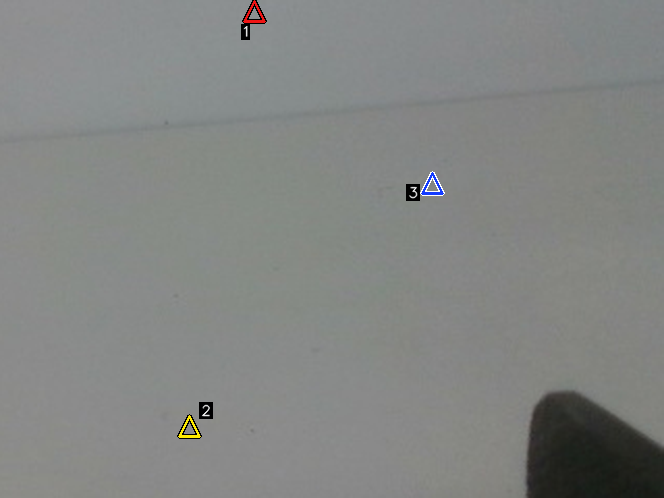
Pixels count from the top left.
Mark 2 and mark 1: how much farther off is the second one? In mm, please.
Something like 220 millimeters.
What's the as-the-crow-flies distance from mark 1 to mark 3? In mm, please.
approx 161 millimeters
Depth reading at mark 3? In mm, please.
Mark 3 sits about 536 millimeters away.
